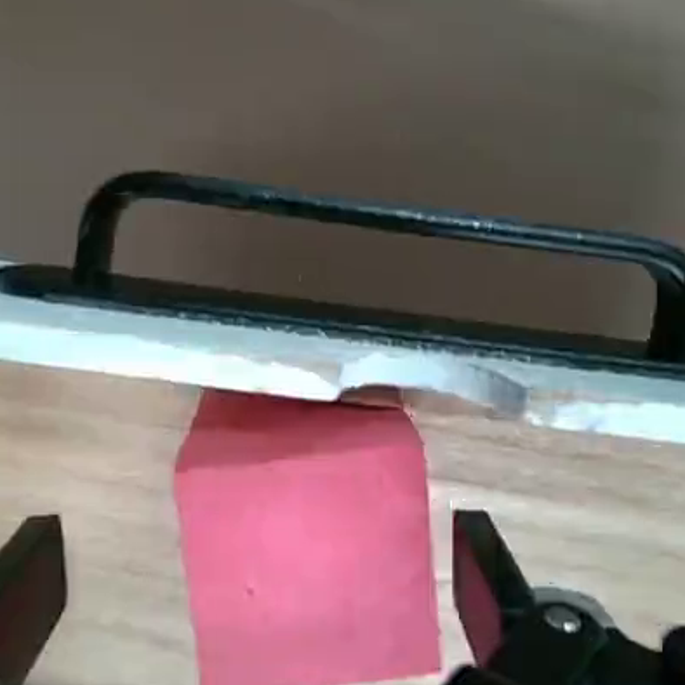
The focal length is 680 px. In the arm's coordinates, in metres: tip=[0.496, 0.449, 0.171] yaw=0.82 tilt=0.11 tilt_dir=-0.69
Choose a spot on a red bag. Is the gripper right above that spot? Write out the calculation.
Red bag: at (303, 538)
Where the gripper would land: (264, 515)
Error right in the image ≈ 0.008 m
Error up in the image ≈ -0.006 m
Image right, in the arm's axes = (cos(yaw), sin(yaw)) = (cos(0.82), sin(0.82)) = (0.682, 0.731)
Image up, in the arm's axes = (-sin(yaw), cos(yaw)) = (-0.731, 0.682)
Move = error right × image right + error up × image up = 0.008 × (0.682, 0.731) + (-0.006) × (-0.731, 0.682) = (0.010, 0.002) m
Goal = tip + move = (0.496, 0.449) + (0.010, 0.002) = (0.506, 0.451) m
Distance to move = √(0.010² + 0.002²) = 0.010 m
Lined up (within 0.02 m)? 0.010 < 0.02, so yes
